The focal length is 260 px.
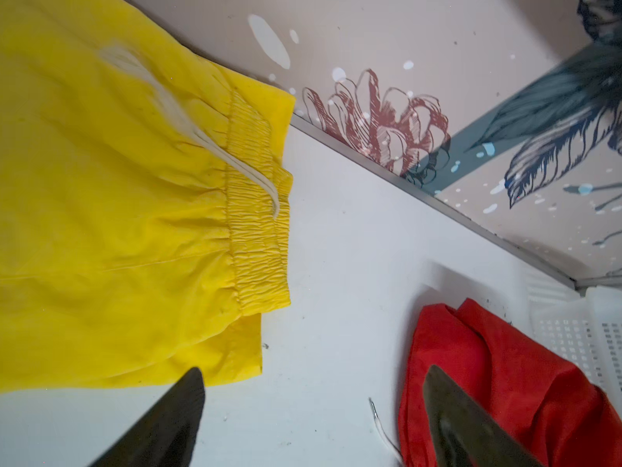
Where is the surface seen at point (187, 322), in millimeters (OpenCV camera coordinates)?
(-98, 66, 211)

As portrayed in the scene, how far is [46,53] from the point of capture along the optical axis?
0.195 meters

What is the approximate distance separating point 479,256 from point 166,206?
519 millimetres

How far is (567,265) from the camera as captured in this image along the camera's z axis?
65.4 centimetres

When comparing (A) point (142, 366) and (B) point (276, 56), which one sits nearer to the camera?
(A) point (142, 366)

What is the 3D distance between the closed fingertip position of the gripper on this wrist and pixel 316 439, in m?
0.232

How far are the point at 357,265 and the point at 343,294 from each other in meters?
0.043

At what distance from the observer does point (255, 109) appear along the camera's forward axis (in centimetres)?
28.4

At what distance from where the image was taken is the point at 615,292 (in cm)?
48.1

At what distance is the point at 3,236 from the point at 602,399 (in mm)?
583

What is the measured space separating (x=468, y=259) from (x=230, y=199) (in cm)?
43.0

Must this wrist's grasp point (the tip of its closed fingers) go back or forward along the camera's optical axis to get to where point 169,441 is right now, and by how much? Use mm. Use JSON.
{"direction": "back", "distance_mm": 21}

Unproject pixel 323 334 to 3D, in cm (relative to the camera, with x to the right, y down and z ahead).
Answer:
(1.5, 10.8, 30.4)

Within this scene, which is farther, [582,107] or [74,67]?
[582,107]

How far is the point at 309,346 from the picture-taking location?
29.4cm

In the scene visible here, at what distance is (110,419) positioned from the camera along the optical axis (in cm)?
20.4

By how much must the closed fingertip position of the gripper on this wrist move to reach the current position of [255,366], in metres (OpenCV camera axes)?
(-0.047, 0.057, 0.133)

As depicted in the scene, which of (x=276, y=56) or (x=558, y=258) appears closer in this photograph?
(x=276, y=56)

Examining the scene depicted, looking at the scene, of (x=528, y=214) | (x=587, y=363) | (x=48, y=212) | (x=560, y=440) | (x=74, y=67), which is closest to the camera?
(x=48, y=212)

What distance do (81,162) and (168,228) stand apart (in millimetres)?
72

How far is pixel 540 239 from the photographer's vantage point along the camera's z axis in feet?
1.899

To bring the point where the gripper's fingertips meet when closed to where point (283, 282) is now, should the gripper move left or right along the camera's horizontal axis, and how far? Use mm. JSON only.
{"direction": "left", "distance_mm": 26}

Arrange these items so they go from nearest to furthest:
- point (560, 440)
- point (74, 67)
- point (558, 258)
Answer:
point (74, 67)
point (560, 440)
point (558, 258)

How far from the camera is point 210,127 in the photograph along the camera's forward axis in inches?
9.78

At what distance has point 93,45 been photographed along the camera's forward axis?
0.209m

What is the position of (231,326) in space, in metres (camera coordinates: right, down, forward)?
(-0.072, 0.078, 0.239)

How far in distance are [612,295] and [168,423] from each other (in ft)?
2.385
